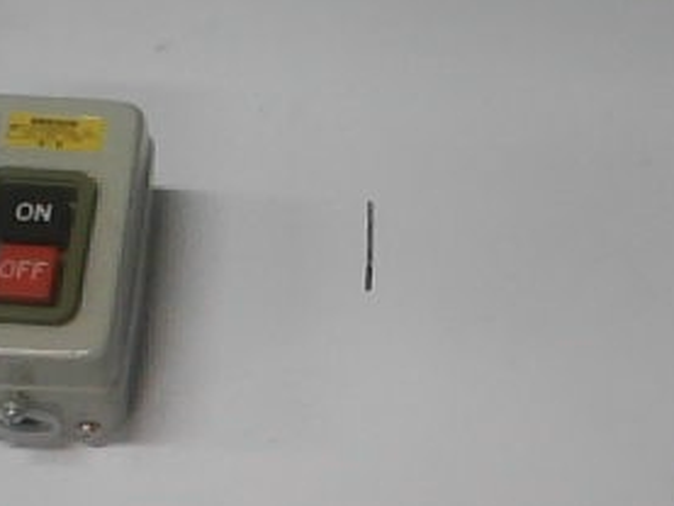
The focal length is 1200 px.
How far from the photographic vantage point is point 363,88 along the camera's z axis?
0.453 metres

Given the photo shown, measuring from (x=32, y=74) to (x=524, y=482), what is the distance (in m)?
0.232

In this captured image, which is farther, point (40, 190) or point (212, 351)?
point (212, 351)

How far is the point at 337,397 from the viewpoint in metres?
0.376

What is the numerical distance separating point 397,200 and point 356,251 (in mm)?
27

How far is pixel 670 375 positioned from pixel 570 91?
4.90 inches

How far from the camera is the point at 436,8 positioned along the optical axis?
47.9cm

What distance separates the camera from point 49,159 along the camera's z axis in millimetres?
357

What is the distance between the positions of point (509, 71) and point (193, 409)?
0.187 m

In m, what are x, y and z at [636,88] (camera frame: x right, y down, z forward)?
(0.114, -0.063, 0.462)

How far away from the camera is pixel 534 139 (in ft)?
1.456

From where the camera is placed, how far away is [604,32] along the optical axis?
0.478 metres

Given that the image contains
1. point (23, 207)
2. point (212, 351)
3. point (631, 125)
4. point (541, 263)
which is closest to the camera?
point (23, 207)

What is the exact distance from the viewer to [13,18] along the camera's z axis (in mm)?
460

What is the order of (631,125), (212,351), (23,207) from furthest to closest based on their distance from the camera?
(631,125) > (212,351) > (23,207)

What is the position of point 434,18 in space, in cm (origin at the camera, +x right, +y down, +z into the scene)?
(3.8, -9.3, 47.6)

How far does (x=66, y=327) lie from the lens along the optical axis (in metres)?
0.326

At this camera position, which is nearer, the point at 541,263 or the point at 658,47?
the point at 541,263

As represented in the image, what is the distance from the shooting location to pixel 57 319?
1.063 ft

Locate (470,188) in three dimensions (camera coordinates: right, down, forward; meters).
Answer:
(0.048, -0.023, 0.429)

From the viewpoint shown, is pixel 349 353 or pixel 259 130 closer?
pixel 349 353

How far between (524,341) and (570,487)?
2.05 inches
